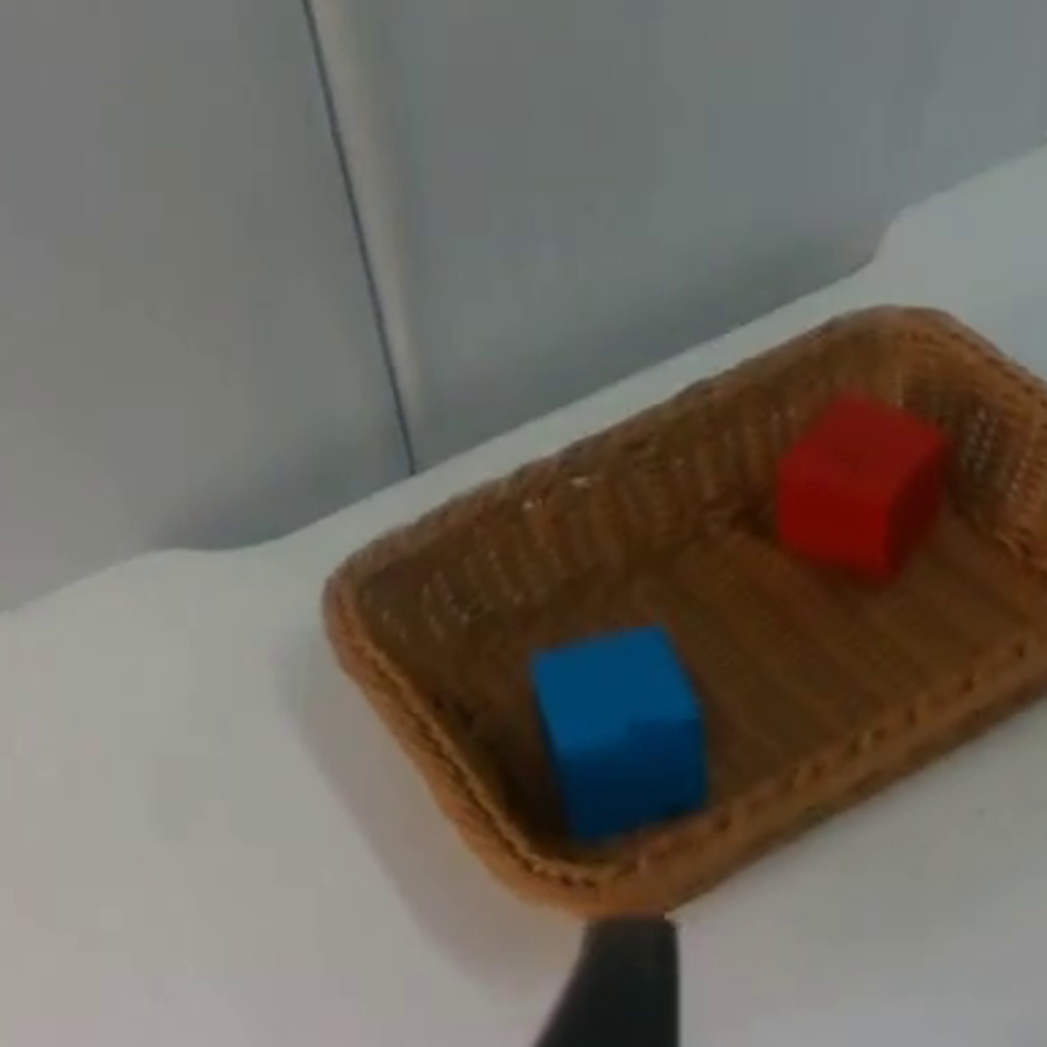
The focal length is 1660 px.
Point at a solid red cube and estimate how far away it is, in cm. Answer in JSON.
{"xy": [866, 473], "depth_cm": 63.6}
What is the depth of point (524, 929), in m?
0.576
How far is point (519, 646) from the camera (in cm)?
65.7
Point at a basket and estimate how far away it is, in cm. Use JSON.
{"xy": [834, 682], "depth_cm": 63.0}
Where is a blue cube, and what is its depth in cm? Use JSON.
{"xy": [625, 731], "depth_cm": 55.5}
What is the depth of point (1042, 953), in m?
0.553
